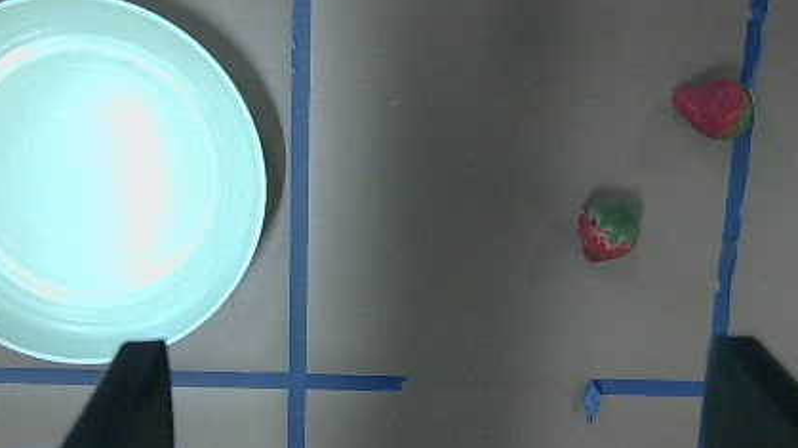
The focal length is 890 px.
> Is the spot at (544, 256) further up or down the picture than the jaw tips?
In the picture, the spot at (544, 256) appears further up.
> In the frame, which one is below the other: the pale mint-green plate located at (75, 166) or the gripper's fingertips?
In the frame, the gripper's fingertips are below the pale mint-green plate located at (75, 166).
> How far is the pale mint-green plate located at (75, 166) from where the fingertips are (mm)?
Around 366 millimetres to the pale mint-green plate located at (75, 166).
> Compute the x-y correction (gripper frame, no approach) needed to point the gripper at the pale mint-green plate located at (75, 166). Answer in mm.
Aligning the claw with the pale mint-green plate located at (75, 166) in the gripper's own frame takes 179 millimetres to the left and 38 millimetres down.
